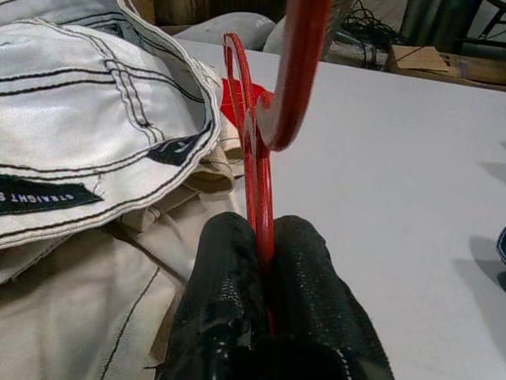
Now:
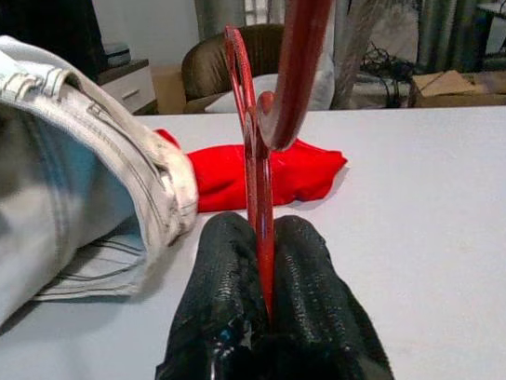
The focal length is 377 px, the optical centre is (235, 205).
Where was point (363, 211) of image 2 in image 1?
[308, 176]
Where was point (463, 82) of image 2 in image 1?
[439, 61]
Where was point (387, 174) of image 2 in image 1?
[344, 139]
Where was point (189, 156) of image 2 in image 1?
hidden
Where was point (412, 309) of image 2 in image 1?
hidden
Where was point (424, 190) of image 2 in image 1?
[379, 163]
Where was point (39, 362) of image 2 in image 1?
out of view
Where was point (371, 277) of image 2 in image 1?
hidden
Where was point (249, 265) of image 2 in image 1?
on the gripper
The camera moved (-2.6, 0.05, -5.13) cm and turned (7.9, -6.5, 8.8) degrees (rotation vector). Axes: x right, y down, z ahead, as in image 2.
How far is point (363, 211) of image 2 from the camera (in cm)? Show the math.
Match in image 1: (308, 176)
Lens distortion: small
Corrected for the turn = (308, 176) rotated by (-7.9, 6.5, -8.8) degrees = (352, 213)
Disparity in x = 352 - 363 = -11 px
Pixels from centre = 352 - 235 = 117 px
Depth = (focal length * move right - pixels from centre * move ahead) / disparity = (377 * (-2.6) - 117 * (-5.13)) / (-11) = (-980.2 - (-600.21)) / (-11) = -379.99 / (-11) = 34.5 cm
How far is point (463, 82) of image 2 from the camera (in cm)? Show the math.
Match in image 1: (439, 61)
Lens distortion: small
Corrected for the turn = (439, 61) rotated by (-7.9, 6.5, -8.8) degrees = (464, 78)
Disparity in y = 78 - 82 = -4 px, too small to triangulate
Estimated depth ≈ 120.1 cm
